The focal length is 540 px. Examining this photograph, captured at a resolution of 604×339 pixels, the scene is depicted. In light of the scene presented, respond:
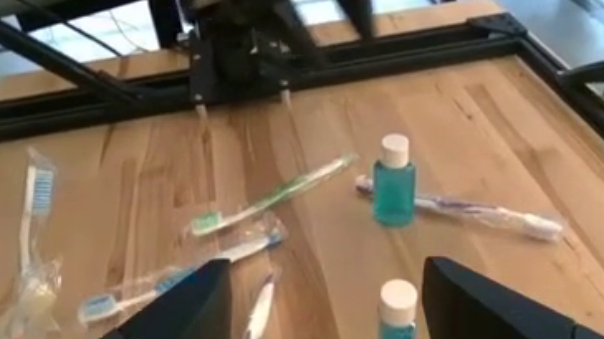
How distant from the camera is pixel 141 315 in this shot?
76mm

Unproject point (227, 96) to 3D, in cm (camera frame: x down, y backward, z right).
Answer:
(-9.0, -66.5, -9.3)

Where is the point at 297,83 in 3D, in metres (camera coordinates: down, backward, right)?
(-0.109, -0.680, -0.007)

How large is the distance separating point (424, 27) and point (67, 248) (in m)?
0.549

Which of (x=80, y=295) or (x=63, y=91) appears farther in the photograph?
(x=63, y=91)

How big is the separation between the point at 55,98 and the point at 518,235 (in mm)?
573

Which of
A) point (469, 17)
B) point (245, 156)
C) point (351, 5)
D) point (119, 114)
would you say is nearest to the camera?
point (351, 5)

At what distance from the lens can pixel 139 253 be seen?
1.618 feet

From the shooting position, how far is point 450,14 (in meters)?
0.785

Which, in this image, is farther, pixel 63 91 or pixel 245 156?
pixel 63 91

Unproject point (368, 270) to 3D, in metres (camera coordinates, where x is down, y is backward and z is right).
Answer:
(0.086, -0.455, 0.056)

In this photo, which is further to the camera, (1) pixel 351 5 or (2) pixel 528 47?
(2) pixel 528 47

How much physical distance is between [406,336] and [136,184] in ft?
1.148

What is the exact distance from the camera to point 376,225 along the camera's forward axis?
0.496m

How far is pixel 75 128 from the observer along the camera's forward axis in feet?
2.177

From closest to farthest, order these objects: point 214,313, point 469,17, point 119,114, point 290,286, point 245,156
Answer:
point 214,313
point 290,286
point 245,156
point 119,114
point 469,17

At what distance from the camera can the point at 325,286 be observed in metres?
0.445

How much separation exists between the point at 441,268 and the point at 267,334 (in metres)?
0.338

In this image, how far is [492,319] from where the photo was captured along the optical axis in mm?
77

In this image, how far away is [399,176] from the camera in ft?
1.492

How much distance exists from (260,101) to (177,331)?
616 millimetres

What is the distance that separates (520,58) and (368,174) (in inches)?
11.74

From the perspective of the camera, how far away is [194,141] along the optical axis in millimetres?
623
